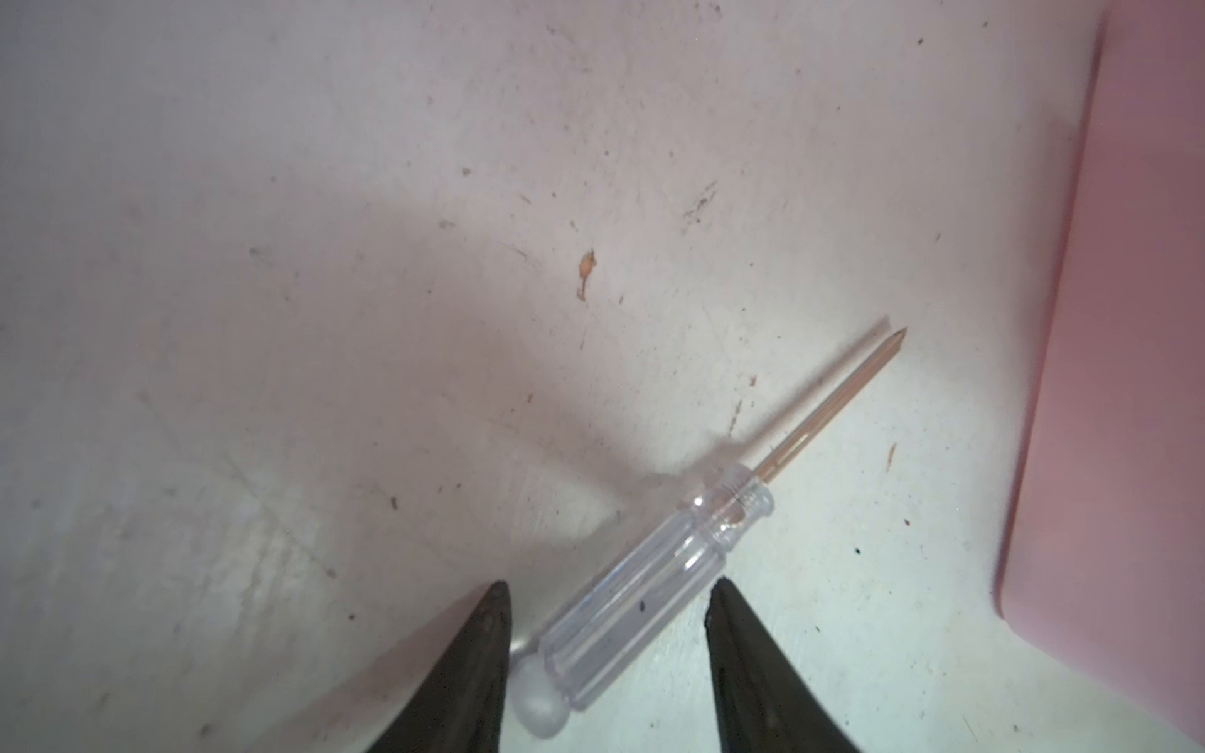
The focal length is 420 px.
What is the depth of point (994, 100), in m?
0.149
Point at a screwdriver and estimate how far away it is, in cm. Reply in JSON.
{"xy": [571, 662], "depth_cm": 10.3}
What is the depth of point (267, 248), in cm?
7.6
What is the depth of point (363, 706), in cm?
8.8
